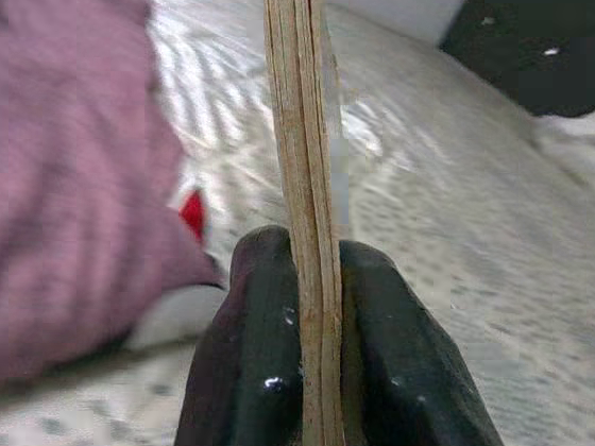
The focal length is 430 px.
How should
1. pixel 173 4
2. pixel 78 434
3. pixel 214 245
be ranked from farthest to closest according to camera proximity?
1. pixel 173 4
2. pixel 214 245
3. pixel 78 434

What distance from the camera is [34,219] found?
140 mm

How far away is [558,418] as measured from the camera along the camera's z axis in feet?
0.858

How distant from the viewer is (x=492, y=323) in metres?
0.311

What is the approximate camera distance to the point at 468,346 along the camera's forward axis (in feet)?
0.918

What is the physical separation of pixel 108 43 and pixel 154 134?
0.443ft

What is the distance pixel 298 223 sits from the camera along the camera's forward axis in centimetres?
7.5

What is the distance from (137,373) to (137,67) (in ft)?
0.773

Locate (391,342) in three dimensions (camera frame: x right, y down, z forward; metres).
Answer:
(0.013, 0.017, 0.062)

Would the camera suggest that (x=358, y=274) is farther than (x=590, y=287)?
No

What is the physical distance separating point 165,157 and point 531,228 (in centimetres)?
41.7

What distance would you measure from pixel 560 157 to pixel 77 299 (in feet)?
3.201

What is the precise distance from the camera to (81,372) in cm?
16.5

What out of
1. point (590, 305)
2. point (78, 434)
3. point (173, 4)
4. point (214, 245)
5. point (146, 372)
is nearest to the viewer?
point (78, 434)

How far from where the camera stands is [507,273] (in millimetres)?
381

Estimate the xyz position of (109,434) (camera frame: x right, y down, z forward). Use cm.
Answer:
(-6.8, 7.7, 15.4)

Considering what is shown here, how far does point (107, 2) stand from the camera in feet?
1.379

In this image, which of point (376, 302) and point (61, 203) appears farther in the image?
point (61, 203)

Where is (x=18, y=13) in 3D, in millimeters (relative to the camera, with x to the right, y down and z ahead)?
(-211, -159, 321)

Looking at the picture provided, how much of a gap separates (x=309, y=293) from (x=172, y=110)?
1.067 feet

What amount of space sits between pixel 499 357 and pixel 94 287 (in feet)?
0.827

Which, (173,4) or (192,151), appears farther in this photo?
(173,4)

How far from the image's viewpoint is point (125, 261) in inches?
6.34
